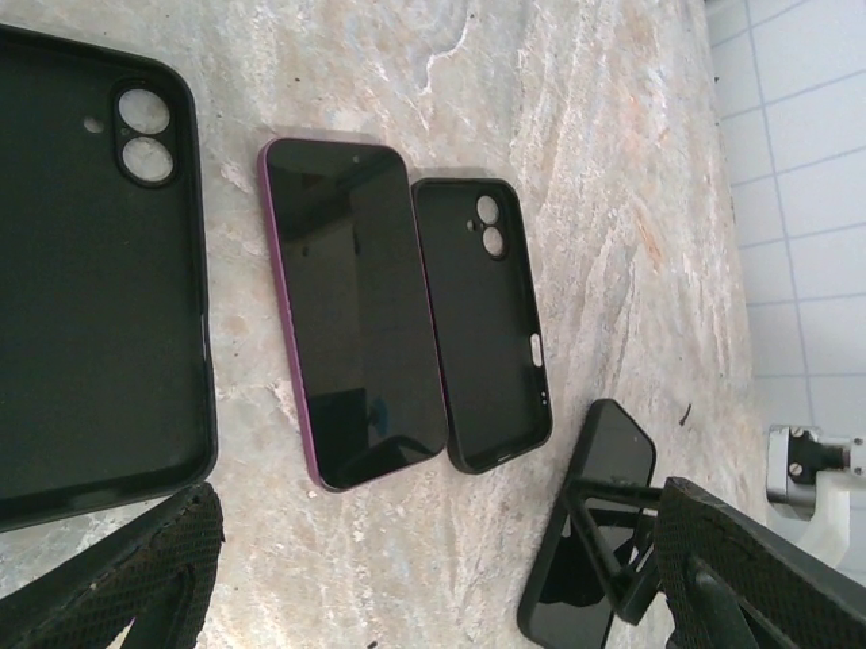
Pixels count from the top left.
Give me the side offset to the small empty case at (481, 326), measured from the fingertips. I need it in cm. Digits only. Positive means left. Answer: -2.4
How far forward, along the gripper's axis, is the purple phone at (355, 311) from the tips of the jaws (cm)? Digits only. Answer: 13.6
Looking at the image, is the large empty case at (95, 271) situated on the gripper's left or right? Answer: left
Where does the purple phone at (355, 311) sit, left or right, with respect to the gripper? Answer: left
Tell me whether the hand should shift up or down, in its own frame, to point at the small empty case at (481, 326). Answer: down
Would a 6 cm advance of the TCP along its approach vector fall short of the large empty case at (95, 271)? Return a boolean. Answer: True
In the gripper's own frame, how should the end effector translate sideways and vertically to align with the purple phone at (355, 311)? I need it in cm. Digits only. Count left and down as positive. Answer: (3.5, 2.6)
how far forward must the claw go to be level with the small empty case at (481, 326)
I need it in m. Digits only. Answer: 0.182
